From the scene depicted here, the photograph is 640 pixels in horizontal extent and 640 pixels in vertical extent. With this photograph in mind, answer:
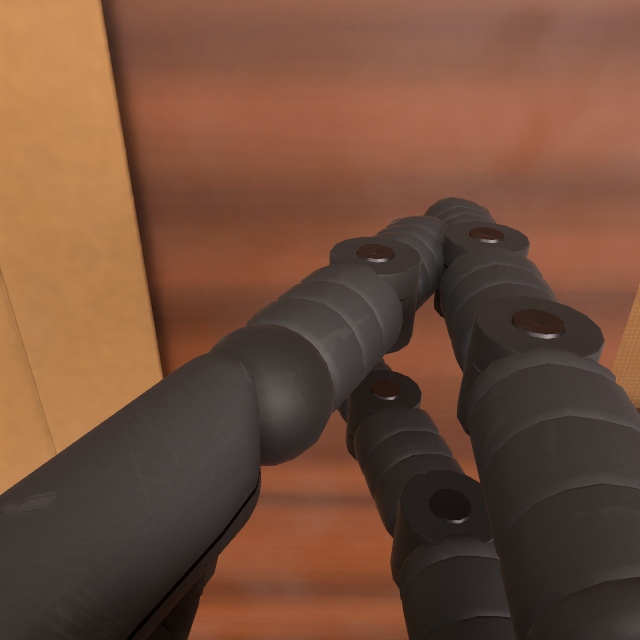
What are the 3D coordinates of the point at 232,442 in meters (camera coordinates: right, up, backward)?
(-0.009, -0.013, -0.062)

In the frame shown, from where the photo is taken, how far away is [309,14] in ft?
0.532

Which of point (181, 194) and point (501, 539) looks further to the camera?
point (181, 194)

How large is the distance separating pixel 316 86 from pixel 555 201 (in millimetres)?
85

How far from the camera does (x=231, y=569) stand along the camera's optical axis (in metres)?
0.284

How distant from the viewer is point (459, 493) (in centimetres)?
10.2

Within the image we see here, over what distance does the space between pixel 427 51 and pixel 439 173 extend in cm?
3.6

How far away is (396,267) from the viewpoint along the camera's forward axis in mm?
97

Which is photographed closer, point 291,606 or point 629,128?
point 629,128

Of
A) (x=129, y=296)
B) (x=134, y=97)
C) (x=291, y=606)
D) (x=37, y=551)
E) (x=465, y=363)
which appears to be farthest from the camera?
(x=291, y=606)

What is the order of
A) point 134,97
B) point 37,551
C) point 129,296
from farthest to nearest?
1. point 129,296
2. point 134,97
3. point 37,551

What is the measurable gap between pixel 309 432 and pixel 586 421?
3.3 cm

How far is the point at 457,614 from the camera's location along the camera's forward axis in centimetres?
8.3

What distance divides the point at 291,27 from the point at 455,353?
116 millimetres

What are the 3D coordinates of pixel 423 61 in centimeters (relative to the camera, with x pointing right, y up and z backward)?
(3.0, 7.5, -16.8)

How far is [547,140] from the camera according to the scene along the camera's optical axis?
0.178m

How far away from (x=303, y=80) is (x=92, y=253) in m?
0.089

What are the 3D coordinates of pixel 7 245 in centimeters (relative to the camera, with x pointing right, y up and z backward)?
(-10.4, 2.5, -19.3)

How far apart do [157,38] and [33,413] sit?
0.496 ft

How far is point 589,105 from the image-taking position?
0.172 meters

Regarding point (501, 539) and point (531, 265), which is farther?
point (531, 265)

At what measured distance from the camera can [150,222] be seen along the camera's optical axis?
19.4 centimetres

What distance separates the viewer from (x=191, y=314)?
0.695ft
